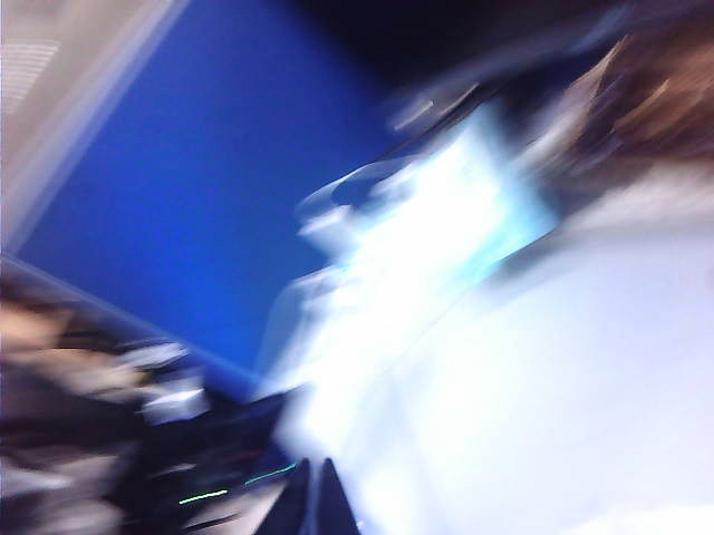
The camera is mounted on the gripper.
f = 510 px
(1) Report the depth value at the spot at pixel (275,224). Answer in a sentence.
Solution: It's 0.771 m away.
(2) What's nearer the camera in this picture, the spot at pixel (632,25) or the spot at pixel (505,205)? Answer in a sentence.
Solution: It's the spot at pixel (632,25).
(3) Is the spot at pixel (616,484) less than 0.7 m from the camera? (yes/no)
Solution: Yes
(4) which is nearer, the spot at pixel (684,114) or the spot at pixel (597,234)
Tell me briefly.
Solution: the spot at pixel (684,114)
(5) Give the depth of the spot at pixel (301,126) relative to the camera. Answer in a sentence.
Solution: It's 0.761 m away.
